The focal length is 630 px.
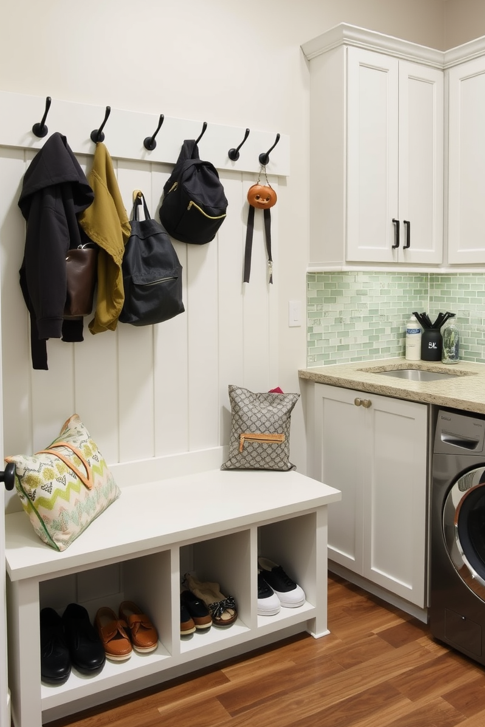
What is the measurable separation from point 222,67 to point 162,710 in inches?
92.0

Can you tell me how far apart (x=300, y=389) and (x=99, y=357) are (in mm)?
981

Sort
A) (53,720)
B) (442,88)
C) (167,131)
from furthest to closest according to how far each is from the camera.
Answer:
(442,88) > (167,131) > (53,720)

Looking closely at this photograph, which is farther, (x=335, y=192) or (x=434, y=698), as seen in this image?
(x=335, y=192)

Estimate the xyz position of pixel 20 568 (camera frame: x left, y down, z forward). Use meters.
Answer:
(0.61, 0.56, 1.79)

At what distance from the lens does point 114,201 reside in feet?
7.14

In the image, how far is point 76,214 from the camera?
2076 millimetres

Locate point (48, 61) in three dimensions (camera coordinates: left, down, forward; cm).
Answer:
(67, -105, 215)

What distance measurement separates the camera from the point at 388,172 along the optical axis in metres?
2.67

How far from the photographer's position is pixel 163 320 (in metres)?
2.26

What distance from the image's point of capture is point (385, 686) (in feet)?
6.85

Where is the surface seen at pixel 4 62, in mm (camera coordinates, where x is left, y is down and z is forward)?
(792, -1003, 2069)

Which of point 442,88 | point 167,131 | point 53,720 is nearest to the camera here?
point 53,720

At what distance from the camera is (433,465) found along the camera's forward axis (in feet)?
7.36

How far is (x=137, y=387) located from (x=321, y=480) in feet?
3.18

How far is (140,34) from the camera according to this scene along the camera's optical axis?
7.58ft

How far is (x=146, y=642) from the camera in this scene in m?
2.09

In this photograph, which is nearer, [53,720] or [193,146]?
[53,720]

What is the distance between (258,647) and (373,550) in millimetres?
594

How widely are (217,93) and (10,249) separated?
1.06 m

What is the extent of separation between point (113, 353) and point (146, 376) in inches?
6.5

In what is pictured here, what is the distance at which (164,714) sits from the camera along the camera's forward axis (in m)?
1.99
